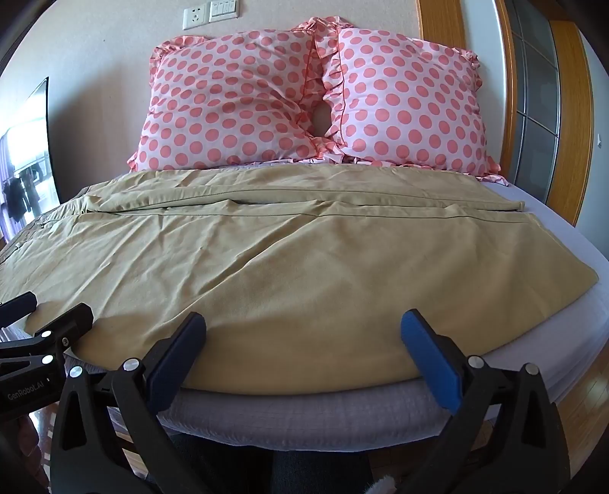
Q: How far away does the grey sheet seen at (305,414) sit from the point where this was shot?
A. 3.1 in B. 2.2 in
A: A.
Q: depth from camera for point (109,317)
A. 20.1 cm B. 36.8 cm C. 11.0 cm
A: C.
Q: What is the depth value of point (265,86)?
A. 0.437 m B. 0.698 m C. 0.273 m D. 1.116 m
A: A.
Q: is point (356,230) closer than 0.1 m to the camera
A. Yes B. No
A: B.
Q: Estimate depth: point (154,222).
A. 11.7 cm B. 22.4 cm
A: B.
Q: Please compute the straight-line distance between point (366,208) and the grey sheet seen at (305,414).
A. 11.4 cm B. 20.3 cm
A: B.
